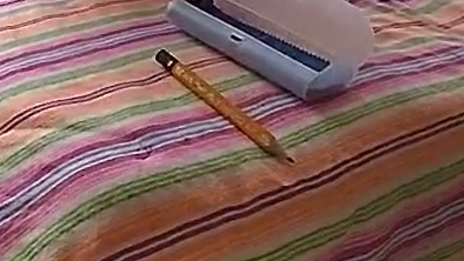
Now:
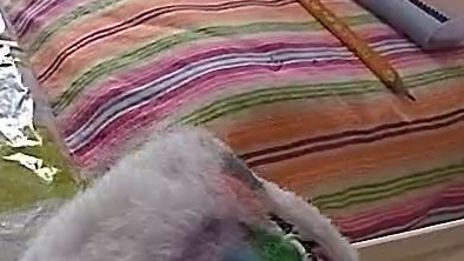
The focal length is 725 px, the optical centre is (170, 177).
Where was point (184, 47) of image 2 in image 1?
[53, 149]
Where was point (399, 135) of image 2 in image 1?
[280, 202]
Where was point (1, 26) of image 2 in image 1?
out of view
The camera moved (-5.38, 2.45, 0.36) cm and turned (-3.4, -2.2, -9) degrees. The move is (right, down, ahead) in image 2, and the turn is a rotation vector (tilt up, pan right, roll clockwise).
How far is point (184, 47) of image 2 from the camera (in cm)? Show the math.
Match in image 1: (53, 149)
Lens distortion: small
With the camera's turn undone = (53, 149) rotated by (3.4, 2.2, 9) degrees = (90, 90)
Parallax in x = 90 - 184 = -94 px
Pixels from centre = 90 - 170 = -80 px
Depth = (focal length * move right - pixels from centre * move ahead) / parallax = (725 * (-5.38) - (-80) * 0.36) / (-94) = (-3900.5 - (-28.8)) / (-94) = -3871.7 / (-94) = 41.2 cm
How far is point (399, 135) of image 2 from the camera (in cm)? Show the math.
Match in image 1: (280, 202)
Lens distortion: too large to triangulate
Depth by eye ~ 39.2 cm
